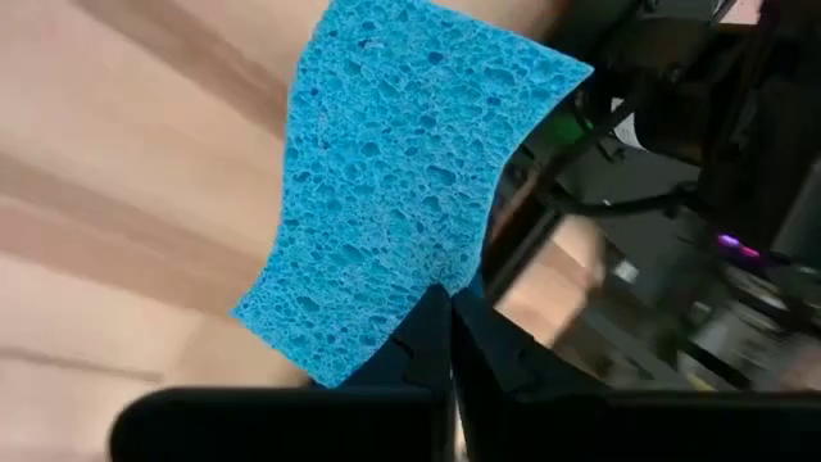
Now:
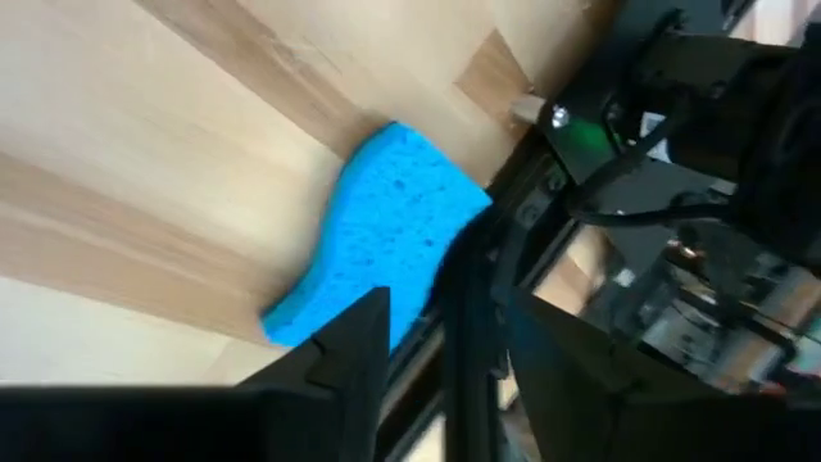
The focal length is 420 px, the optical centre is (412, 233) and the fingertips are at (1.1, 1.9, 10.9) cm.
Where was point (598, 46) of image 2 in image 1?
[560, 33]
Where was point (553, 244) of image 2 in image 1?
[529, 238]
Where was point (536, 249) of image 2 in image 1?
[510, 243]
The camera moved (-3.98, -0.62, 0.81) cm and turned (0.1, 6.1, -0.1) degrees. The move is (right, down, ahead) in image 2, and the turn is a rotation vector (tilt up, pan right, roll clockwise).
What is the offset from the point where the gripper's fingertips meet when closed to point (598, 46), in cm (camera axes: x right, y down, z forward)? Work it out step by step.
In image 1: (560, 33)
Lens distortion: small
Without the rotation = (560, 33) rotated by (-0.1, -6.1, 0.1) degrees = (512, 40)
Shift in x = 512 - 598 = -86 px
Pixels from centre = 512 - 412 = 100 px
Depth = (focal length × move right - pixels from centre × move ahead) / shift = (420 × (-3.98) - 100 × 0.81) / (-86) = (-1671.6 - 81) / (-86) = -1752.6 / (-86) = 20.4 cm
Right of the camera = (x - centre x) × depth / focal length = (598 - 412) × 20.4 / 420 = 9.0 cm
Down from the camera = (y - centre y) × depth / focal length = (46 - 233) × 20.4 / 420 = -9.1 cm
From the fingertips = (right, down, depth) - fingertips = (9.0, -9.1, 20.4) - (1.1, 1.9, 10.9) = (7.9, -11.0, 9.5) cm
Between the fingers? no
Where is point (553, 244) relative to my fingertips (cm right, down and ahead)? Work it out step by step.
In image 1: (529, 238)
Lens distortion: small
Without the rotation = (529, 238) rotated by (-0.1, -6.1, 0.1) degrees = (482, 239)
Shift in x = 482 - 553 = -71 px
Pixels from centre = 482 - 412 = 70 px
Depth = (focal length × move right - pixels from centre × move ahead) / shift = (420 × (-3.98) - 70 × 0.81) / (-71) = (-1671.6 - 56.7) / (-71) = -1728.3 / (-71) = 24.3 cm
Right of the camera = (x - centre x) × depth / focal length = (553 - 412) × 24.3 / 420 = 8.2 cm
Down from the camera = (y - centre y) × depth / focal length = (244 - 233) × 24.3 / 420 = 0.6 cm
From the fingertips = (right, down, depth) - fingertips = (8.2, 0.6, 24.3) - (1.1, 1.9, 10.9) = (7.1, -1.3, 13.4) cm
Between the fingers? no
